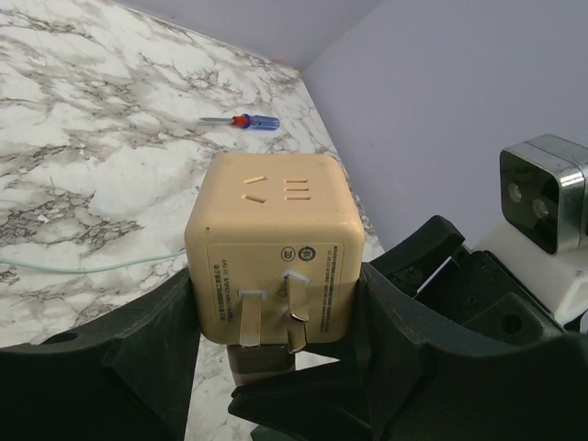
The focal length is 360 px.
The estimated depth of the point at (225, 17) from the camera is 62.6 cm.
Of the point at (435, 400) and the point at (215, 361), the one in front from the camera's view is the point at (435, 400).
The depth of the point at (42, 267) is 29.0 cm.
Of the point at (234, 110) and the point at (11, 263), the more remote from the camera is the point at (234, 110).
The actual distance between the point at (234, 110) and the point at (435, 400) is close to 59.6 cm.
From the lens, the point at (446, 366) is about 6.1 cm away.
